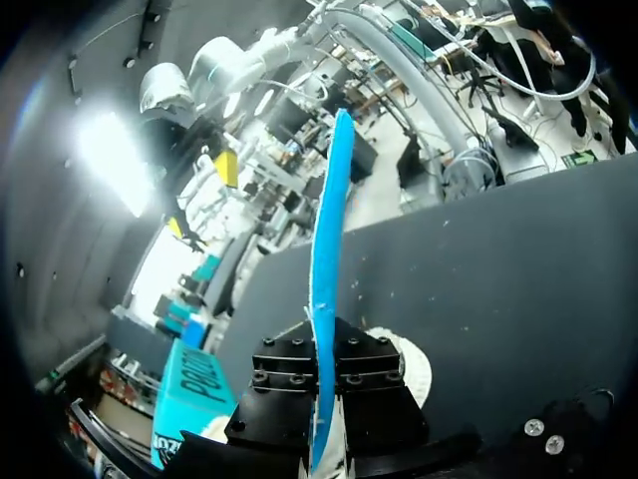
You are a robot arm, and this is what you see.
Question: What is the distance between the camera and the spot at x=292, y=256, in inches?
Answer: about 20.3 in

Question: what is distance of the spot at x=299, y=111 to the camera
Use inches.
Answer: about 71.4 in

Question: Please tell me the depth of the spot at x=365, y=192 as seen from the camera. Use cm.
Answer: about 202.9 cm

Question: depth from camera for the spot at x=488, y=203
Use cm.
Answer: about 17.4 cm

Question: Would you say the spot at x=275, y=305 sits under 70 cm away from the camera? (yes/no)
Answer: yes

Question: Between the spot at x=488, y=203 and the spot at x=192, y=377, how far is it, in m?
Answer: about 0.600 m

